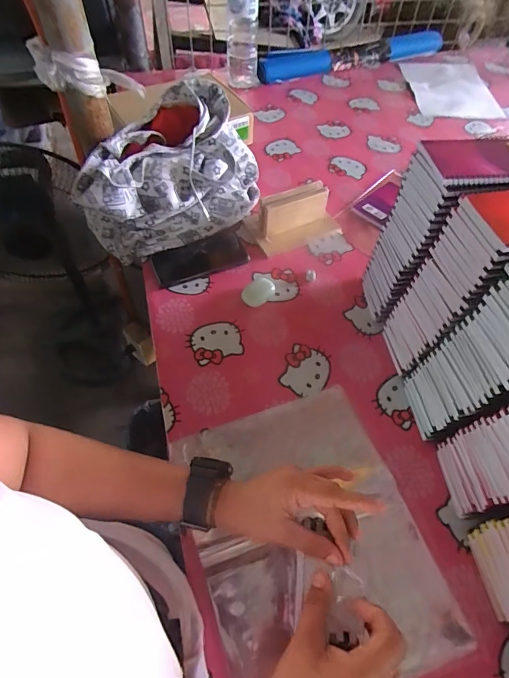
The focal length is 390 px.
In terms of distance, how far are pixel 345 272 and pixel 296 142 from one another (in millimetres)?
411

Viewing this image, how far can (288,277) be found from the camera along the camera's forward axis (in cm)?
69.2

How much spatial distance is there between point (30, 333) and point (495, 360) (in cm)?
161.7

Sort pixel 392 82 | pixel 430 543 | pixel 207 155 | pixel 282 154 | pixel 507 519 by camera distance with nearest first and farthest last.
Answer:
pixel 507 519 → pixel 430 543 → pixel 207 155 → pixel 282 154 → pixel 392 82

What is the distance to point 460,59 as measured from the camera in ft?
3.906

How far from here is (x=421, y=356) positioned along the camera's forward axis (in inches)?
20.98

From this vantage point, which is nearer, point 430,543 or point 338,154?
point 430,543

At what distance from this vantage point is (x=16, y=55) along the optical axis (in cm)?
132.6

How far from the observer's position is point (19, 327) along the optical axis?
5.180 ft

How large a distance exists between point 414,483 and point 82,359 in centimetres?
129.2

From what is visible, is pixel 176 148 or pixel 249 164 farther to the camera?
pixel 249 164

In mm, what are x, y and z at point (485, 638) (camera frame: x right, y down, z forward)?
(248, 322, 414)

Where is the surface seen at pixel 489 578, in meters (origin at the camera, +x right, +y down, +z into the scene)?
(0.266, 0.272, 0.438)

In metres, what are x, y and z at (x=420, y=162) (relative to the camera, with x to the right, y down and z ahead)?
(0.212, -0.225, 0.503)

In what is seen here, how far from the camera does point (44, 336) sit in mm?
1552

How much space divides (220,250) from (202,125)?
0.237 metres

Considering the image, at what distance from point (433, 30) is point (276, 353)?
47.65 inches

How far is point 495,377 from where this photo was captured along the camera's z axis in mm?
404

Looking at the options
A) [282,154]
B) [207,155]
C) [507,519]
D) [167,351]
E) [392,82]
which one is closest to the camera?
[507,519]

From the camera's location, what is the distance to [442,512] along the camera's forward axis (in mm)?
485

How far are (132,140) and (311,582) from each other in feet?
2.219

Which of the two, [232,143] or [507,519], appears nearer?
[507,519]

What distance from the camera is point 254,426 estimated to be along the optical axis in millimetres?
538
